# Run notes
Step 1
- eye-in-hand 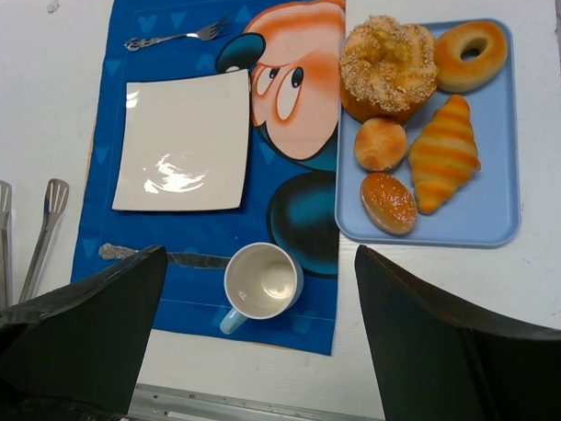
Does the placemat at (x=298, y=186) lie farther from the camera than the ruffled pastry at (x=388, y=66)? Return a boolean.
true

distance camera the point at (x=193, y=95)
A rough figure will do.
From the viewpoint of this photo, the point at (x=193, y=95) is 22 inches away.

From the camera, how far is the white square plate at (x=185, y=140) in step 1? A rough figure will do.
Along the camera's viewing axis, the white square plate at (x=185, y=140) in step 1 is 22 inches out.

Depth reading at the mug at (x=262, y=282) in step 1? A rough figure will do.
Relative to the camera, the mug at (x=262, y=282) in step 1 sits at a depth of 19 inches.

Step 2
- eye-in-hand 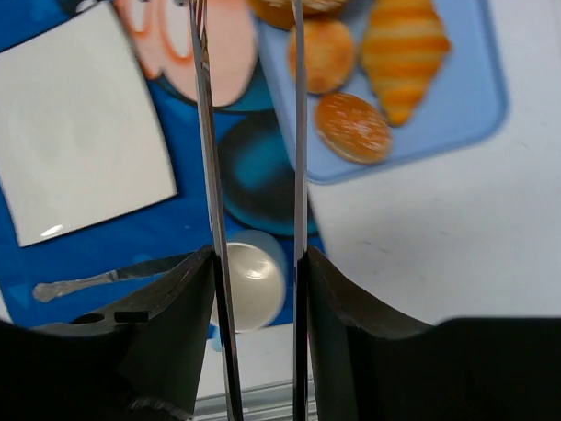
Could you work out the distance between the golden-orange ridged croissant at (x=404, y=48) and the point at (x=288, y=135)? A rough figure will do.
Measured point to point, the golden-orange ridged croissant at (x=404, y=48) and the point at (x=288, y=135) are 5 inches apart.

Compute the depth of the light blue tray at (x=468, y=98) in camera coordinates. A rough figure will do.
Relative to the camera, the light blue tray at (x=468, y=98) sits at a depth of 14 inches.

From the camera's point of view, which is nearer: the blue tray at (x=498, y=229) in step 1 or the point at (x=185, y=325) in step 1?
Out of the blue tray at (x=498, y=229) in step 1 and the point at (x=185, y=325) in step 1, closest to the camera is the blue tray at (x=498, y=229) in step 1.

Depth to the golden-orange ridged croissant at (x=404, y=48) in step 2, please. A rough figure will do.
Measured from the camera, the golden-orange ridged croissant at (x=404, y=48) in step 2 is 13 inches away.

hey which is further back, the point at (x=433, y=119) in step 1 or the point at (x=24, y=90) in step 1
When the point at (x=433, y=119) in step 1 and the point at (x=24, y=90) in step 1 are compared by camera distance, the farther is the point at (x=24, y=90) in step 1.

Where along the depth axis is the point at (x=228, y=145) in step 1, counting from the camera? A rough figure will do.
Judging by eye, the point at (x=228, y=145) in step 1 is 21 inches from the camera.

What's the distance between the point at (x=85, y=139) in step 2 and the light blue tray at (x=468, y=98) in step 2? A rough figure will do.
The distance from the point at (x=85, y=139) in step 2 to the light blue tray at (x=468, y=98) in step 2 is 16 inches.

